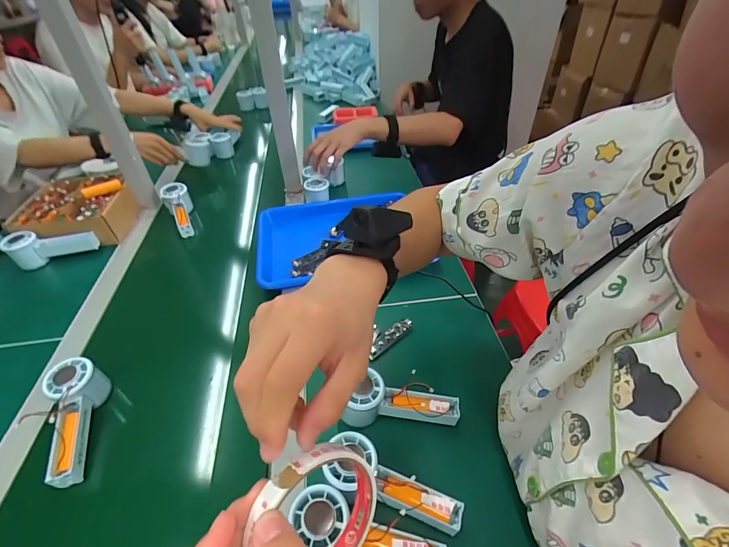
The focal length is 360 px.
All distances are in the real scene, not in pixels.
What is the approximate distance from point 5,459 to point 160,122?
1012 millimetres

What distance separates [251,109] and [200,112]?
13.58 inches

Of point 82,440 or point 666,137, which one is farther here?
point 82,440

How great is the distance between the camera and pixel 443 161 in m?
1.235

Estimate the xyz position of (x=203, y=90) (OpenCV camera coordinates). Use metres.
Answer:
(-0.621, -0.708, 1.405)

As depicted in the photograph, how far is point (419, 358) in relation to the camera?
1.788 feet

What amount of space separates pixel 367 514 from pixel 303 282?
17.32 inches

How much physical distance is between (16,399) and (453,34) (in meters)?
1.345

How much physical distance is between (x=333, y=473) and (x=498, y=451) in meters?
0.229

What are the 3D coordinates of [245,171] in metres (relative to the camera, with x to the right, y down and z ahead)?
(-0.353, -0.303, 1.079)

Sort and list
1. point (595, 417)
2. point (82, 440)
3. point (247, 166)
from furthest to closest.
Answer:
point (247, 166) → point (82, 440) → point (595, 417)

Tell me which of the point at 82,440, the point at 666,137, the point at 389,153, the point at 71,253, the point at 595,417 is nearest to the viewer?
the point at 666,137

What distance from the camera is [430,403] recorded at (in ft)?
1.483

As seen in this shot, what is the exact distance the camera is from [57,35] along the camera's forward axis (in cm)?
61.2

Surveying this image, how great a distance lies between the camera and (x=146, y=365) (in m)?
1.023

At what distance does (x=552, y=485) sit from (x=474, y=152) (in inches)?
45.81

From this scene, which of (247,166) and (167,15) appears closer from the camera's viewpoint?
(247,166)

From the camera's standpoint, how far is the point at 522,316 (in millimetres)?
1039

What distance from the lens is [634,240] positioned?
24.7cm

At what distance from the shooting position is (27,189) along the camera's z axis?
978mm

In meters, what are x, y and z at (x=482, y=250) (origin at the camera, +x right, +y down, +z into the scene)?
(0.124, -0.024, 0.379)

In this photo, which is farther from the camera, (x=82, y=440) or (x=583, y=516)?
(x=82, y=440)

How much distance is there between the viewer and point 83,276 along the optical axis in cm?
75.4
